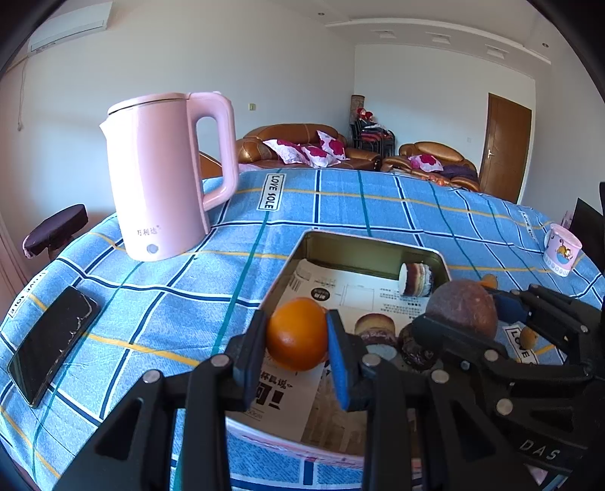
Tell me the distance from the viewpoint to the blue checked table at (x=378, y=204). I need it in cm.
around 36.3 centimeters
How far away from the viewer does the open tin at (x=373, y=246) sit (cm)?
around 22.9 centimeters
Measure the straight-line distance from the spot at (x=470, y=241) to the blue checked table at (x=378, y=204). I need it in cm.
around 17.8 centimeters
Find the depth of the spot at (x=280, y=121). I need it in cm.
around 263.9 centimeters
closer one? the spot at (x=179, y=383) / the orange at (x=298, y=334)
the spot at (x=179, y=383)
Report the depth value at the pink kettle at (x=163, y=178). I need it in cm.
around 23.5 centimeters
Tell me the distance from the viewpoint to the spot at (x=470, y=241). I need it in cm.
around 30.9 centimeters
Is the spot at (x=138, y=159) nearer to the point the photo was taken from than the spot at (x=460, y=114)? Yes or no?
yes
